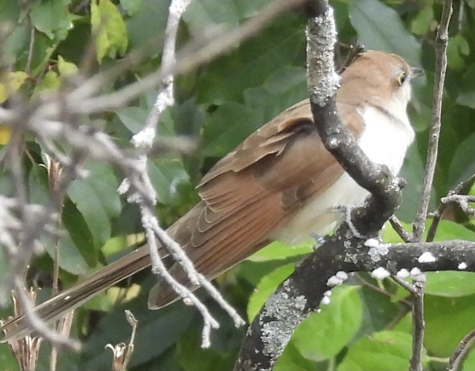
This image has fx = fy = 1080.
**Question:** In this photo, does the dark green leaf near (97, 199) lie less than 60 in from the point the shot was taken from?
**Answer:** yes

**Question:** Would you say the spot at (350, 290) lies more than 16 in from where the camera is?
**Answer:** yes

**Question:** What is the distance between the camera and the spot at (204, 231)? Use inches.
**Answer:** 27.2 in

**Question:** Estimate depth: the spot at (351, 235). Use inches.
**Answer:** 22.5 in

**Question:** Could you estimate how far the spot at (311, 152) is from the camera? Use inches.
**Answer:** 27.3 in

